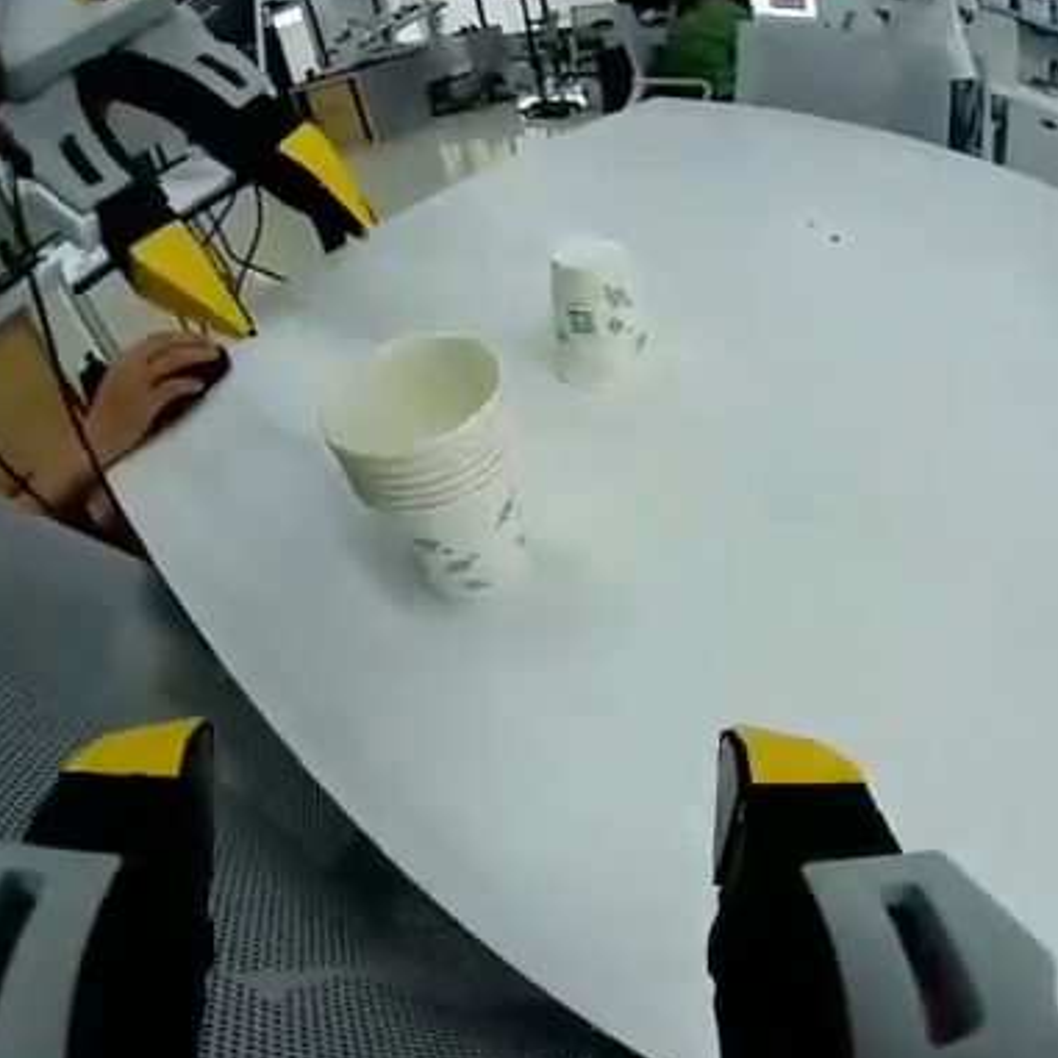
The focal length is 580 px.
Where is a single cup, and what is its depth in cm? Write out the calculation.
Pixel: (595, 309)
Endpoints: (555, 313), (638, 306)
Span in the image = √((638 − 555)² + (313 − 306)²) = 83 px
True span ≈ 5.2 cm
Distance = focal length × true span / span in the image = 580 × 5.2 / 83 = 36.3 cm
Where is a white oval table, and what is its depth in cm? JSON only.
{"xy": [959, 462], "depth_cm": 25.2}
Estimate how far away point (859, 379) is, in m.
0.322
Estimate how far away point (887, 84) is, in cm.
66.9
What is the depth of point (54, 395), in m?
1.515
